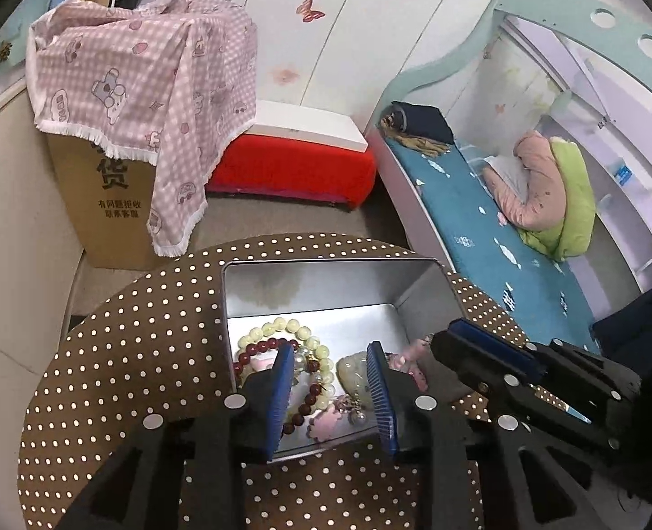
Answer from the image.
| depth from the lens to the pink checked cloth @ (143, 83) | 36.5 centimetres |
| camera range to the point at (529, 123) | 136.6 centimetres |
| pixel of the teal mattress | (489, 213) |
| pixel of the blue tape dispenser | not in this picture |
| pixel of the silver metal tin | (331, 285) |
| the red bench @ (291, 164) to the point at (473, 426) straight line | 116.7 centimetres |
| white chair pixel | not in view |
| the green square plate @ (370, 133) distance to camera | not in frame |
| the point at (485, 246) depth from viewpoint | 93.0 centimetres |
